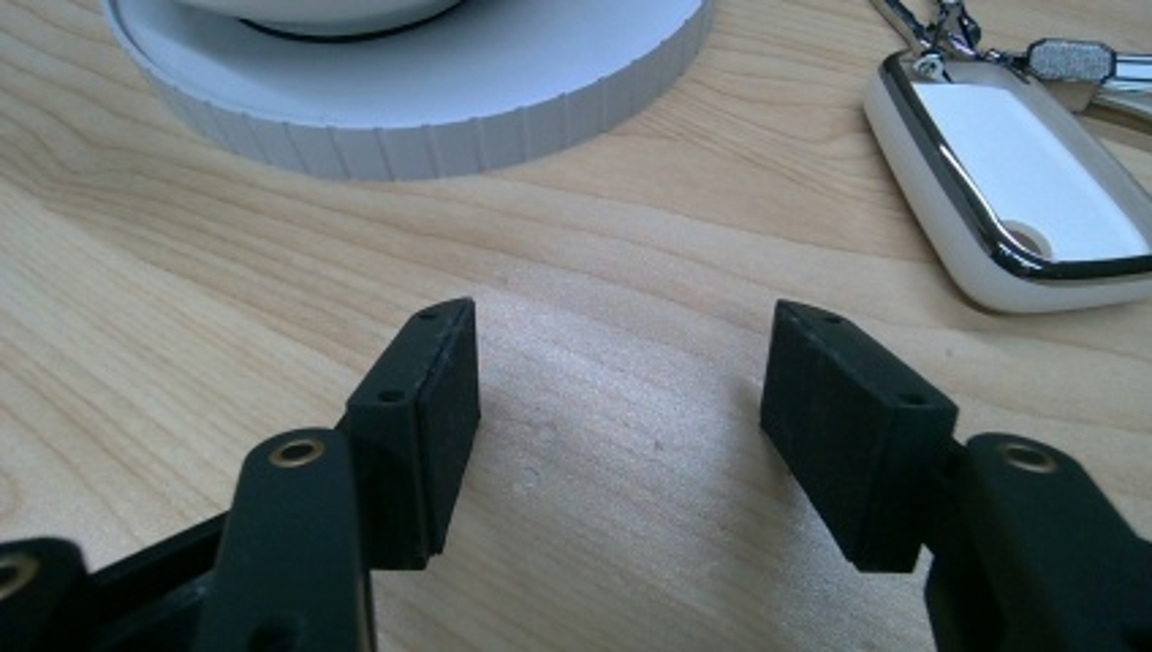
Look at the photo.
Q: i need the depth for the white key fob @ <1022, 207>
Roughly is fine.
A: 11 cm
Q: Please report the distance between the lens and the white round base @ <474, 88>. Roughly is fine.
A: 13 cm
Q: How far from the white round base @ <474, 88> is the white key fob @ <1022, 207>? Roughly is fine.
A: 11 cm
